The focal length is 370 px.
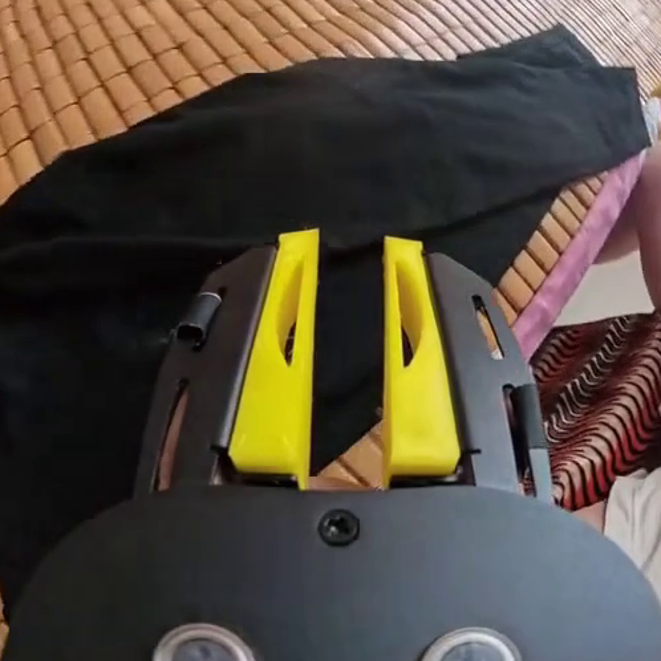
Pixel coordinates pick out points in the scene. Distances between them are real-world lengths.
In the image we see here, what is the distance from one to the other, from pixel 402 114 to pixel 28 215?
1.075 feet

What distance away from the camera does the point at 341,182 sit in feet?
0.915

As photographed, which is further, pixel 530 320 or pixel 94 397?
pixel 530 320

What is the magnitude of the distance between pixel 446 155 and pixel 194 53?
265 mm

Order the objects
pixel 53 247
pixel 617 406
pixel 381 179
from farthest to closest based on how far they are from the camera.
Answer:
pixel 617 406 > pixel 381 179 > pixel 53 247

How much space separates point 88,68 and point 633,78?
2.606 feet

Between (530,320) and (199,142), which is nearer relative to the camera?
(199,142)

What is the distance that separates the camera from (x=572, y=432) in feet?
1.273

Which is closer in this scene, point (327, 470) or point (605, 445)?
point (327, 470)

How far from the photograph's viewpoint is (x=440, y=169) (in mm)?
299

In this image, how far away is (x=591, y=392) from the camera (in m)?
0.409

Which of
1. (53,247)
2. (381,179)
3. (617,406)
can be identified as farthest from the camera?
(617,406)

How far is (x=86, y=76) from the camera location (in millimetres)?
254

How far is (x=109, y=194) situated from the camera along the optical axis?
0.769 ft

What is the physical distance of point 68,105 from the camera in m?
0.250

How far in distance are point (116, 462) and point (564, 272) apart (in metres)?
0.420

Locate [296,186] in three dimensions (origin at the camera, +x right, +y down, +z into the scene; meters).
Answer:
(-0.027, -0.108, 0.271)

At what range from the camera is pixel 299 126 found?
271 mm

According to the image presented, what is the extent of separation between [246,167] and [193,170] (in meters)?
0.041

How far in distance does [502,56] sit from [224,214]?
15.56 inches

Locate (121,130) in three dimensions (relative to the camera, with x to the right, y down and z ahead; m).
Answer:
(-0.182, -0.157, 0.259)

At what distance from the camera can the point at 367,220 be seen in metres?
0.280

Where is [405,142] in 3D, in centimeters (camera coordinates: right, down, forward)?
(6.6, -16.2, 29.4)
